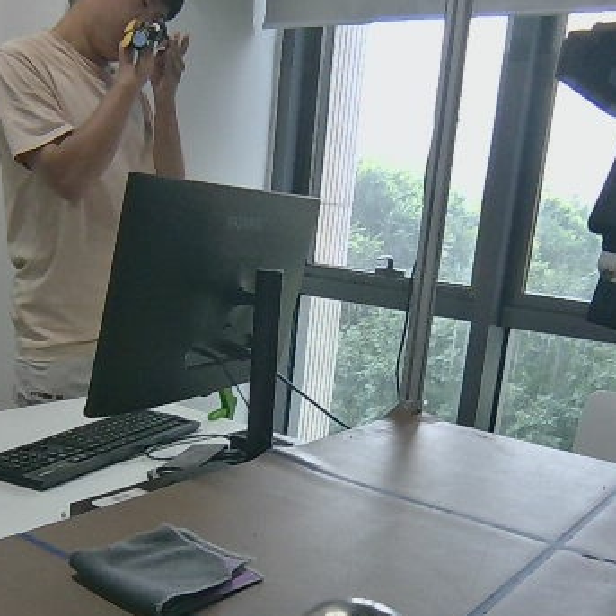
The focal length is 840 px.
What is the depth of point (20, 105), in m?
1.723
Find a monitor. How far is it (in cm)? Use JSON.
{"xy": [212, 255], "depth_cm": 120.2}
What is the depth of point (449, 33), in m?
1.311
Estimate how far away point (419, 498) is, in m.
1.018
